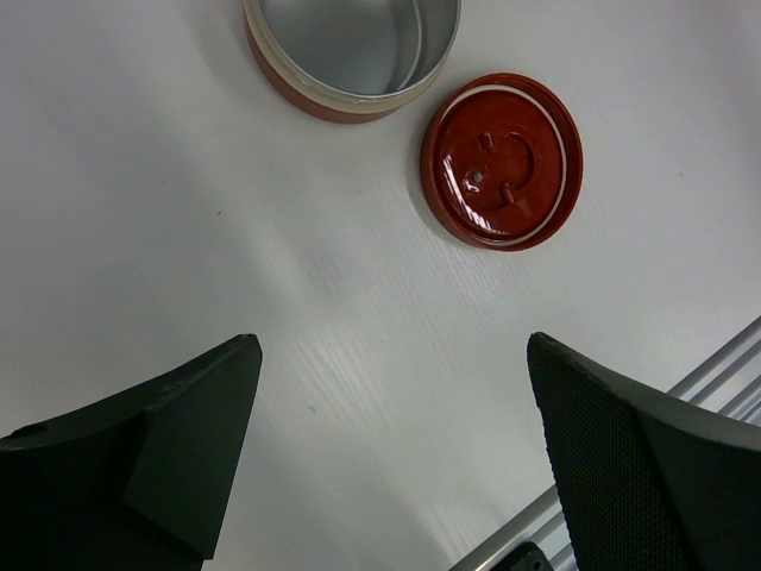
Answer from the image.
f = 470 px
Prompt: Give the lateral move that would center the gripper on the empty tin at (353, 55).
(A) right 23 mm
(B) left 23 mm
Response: B

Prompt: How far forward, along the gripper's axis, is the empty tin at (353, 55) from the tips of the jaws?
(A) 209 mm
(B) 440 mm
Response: A

